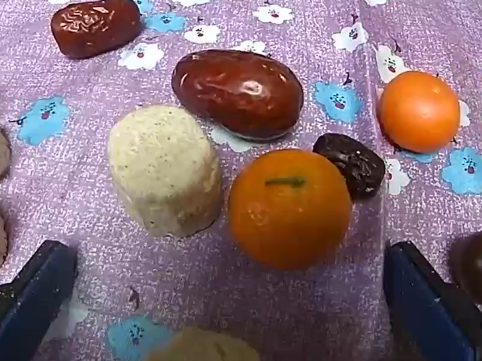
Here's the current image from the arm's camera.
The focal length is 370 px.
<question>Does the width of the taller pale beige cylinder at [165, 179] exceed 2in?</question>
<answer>Nope.</answer>
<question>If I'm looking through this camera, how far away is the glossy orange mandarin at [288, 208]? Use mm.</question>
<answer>About 93mm from the camera.</answer>
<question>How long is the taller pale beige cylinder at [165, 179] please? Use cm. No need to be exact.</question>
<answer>About 4cm.</answer>
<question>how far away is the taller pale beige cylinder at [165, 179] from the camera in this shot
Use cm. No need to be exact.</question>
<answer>10cm or so.</answer>
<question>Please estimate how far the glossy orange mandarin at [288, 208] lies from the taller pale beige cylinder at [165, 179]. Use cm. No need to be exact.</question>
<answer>3cm</answer>
